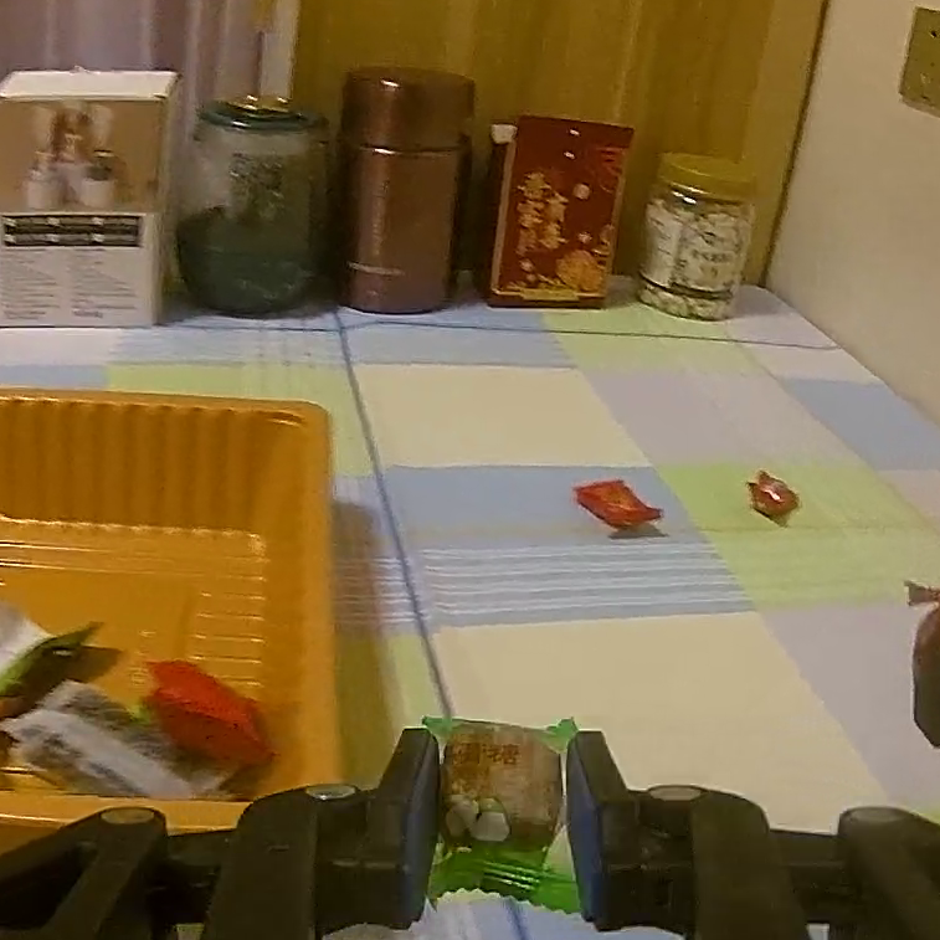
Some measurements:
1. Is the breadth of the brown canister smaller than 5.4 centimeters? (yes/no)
no
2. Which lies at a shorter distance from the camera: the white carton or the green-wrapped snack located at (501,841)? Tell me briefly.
Closer: the green-wrapped snack
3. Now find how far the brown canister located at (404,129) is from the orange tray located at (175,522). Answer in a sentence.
It comes to 38.5 centimeters.
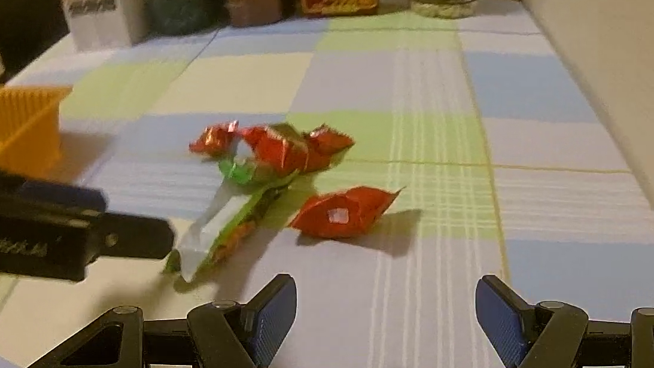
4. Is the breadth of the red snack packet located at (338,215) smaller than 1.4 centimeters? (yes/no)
no
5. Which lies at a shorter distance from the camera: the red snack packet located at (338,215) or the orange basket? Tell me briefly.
Closer: the red snack packet
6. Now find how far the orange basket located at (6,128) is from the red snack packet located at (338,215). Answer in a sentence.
It comes to 44.3 centimeters.
